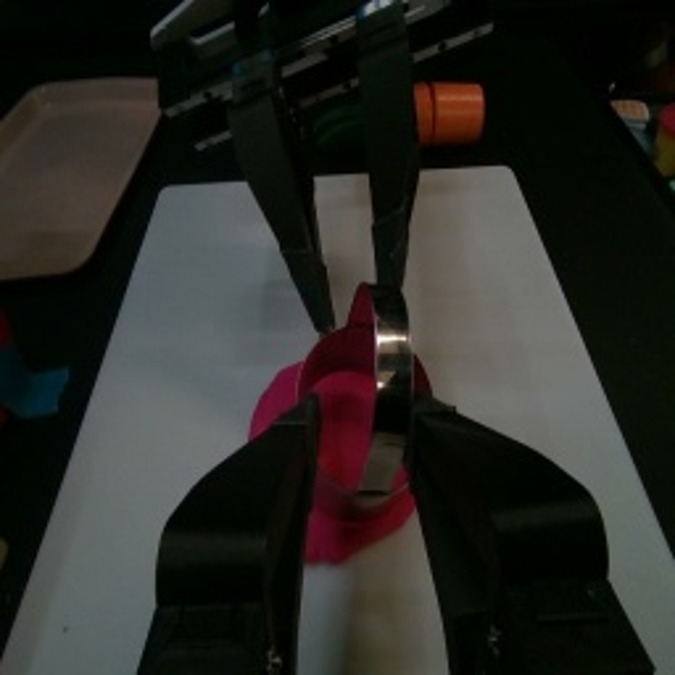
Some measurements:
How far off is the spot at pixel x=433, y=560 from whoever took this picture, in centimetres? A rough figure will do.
Looks like 11 cm.
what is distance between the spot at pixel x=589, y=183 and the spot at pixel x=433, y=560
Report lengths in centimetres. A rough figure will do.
They're about 28 cm apart.
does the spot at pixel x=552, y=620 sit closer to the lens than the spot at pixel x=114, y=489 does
yep
